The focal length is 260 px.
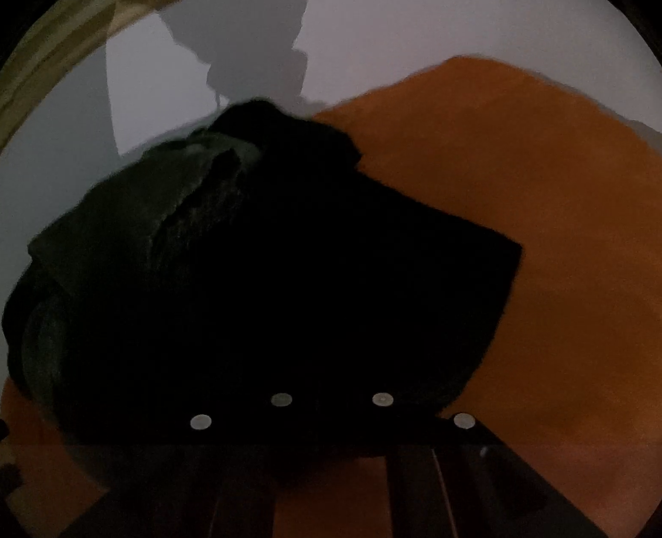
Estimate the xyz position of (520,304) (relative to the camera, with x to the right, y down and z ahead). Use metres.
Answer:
(0.129, 0.023, 0.144)

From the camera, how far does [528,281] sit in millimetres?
151

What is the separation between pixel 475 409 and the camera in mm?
120

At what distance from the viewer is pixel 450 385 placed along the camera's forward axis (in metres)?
0.134

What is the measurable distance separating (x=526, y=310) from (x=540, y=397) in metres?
0.060

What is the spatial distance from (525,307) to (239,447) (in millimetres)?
179

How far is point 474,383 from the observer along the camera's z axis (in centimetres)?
13.1

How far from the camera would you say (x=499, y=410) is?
0.370ft

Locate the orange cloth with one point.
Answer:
[524, 204]

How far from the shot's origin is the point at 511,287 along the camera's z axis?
0.497 feet

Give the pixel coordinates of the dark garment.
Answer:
[289, 268]

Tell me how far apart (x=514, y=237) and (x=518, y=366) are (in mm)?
103

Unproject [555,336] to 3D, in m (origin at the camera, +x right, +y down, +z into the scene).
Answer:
(0.144, 0.041, 0.119)

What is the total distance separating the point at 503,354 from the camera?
0.132 m

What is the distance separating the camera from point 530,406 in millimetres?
107
